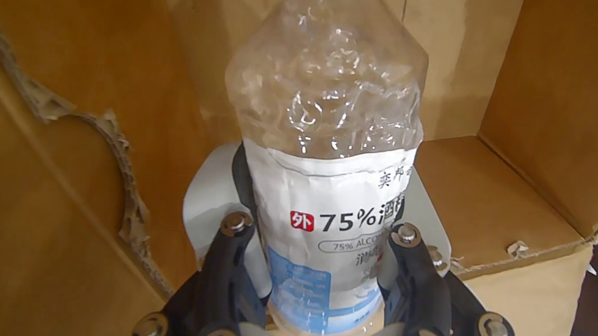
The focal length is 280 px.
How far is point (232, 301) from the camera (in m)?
0.074
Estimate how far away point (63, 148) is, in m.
0.087
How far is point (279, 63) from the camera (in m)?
0.076
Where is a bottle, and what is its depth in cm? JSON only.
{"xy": [326, 102], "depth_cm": 7.5}
